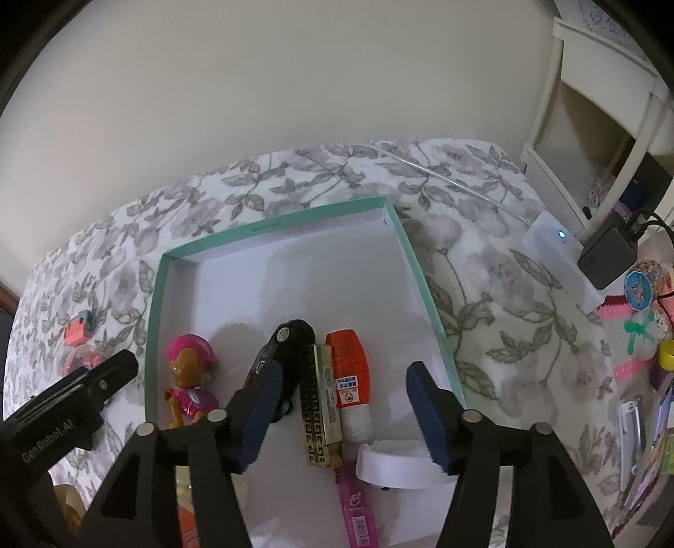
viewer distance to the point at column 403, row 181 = 0.275 m.
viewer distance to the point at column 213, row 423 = 0.067 m.
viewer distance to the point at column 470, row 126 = 0.310 m.
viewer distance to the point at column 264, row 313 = 0.209 m.
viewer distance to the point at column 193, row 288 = 0.228 m.
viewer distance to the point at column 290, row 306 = 0.210 m.
